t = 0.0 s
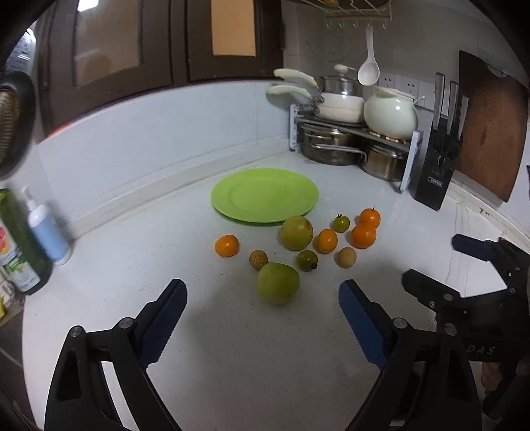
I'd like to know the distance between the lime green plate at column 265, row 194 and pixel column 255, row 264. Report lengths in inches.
about 8 inches
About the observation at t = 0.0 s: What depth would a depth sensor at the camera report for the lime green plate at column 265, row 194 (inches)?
about 17 inches
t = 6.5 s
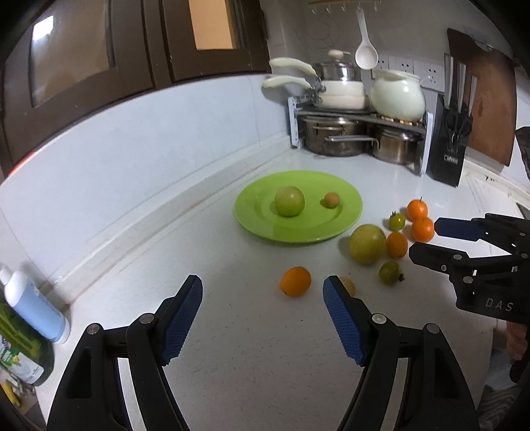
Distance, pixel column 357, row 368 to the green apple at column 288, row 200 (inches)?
about 10 inches
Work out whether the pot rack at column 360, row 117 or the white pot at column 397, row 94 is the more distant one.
the pot rack
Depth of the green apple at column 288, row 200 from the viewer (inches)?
about 12 inches
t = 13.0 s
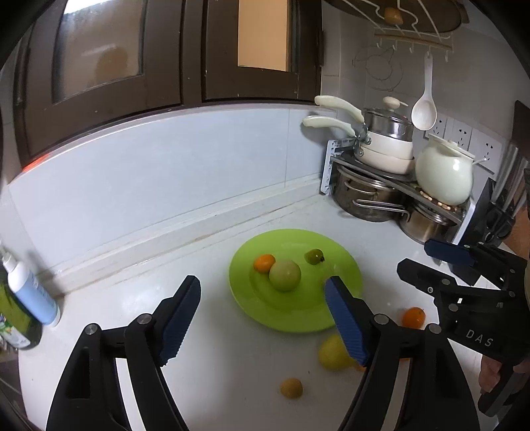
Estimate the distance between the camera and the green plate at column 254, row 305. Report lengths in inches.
about 11 inches
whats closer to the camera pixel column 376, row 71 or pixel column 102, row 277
pixel column 102, row 277
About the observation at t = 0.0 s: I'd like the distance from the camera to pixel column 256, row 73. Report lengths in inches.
about 21 inches
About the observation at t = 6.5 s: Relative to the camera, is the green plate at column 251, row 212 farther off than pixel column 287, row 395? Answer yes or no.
yes
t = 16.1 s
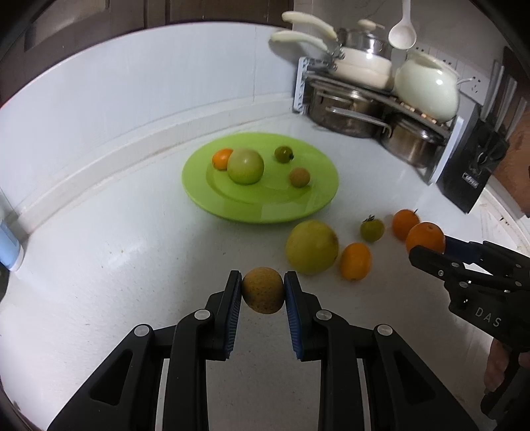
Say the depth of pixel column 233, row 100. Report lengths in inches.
about 15 inches
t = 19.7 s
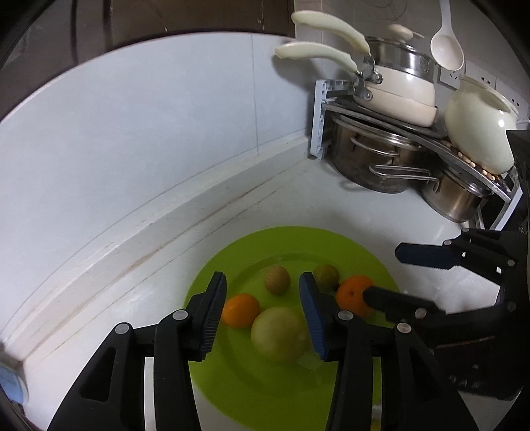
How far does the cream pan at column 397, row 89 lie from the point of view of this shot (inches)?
about 8 inches
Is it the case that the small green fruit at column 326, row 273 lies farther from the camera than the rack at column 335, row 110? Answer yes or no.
no
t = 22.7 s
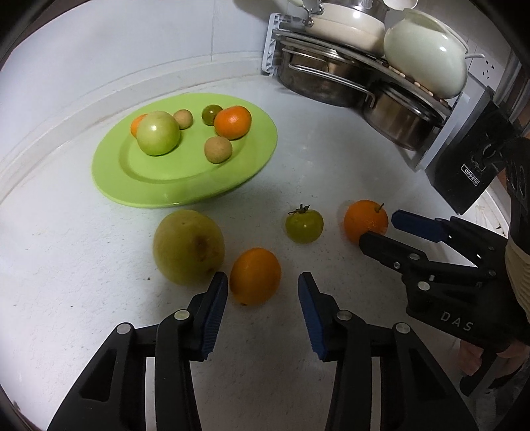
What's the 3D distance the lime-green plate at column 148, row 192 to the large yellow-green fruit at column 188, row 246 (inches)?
about 3 inches
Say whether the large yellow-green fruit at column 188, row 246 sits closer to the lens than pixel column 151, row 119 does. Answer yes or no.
yes
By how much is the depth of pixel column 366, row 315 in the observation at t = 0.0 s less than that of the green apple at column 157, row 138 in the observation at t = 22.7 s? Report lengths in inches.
4 inches
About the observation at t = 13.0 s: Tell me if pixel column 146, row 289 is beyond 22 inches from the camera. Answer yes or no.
no
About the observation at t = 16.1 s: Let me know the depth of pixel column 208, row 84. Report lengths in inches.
about 13 inches
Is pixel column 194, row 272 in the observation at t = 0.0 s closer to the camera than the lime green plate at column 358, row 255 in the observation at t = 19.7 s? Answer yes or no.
no
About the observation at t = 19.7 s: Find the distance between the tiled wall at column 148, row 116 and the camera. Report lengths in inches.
about 7 inches
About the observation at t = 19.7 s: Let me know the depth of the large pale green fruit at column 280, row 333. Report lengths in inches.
about 5 inches
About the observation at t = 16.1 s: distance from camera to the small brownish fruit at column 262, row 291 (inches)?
about 4 inches
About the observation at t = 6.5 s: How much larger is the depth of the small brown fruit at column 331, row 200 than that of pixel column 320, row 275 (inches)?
about 3 inches
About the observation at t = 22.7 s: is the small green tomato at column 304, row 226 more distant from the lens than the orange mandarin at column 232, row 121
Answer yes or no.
no
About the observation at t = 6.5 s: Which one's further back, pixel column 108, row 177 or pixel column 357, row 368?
pixel column 108, row 177
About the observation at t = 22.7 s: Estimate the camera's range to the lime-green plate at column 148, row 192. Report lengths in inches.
about 6 inches
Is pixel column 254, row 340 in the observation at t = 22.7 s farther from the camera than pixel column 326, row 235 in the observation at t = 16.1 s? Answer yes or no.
no
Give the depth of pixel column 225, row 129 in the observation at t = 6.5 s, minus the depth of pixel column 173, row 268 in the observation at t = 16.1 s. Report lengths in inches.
9 inches
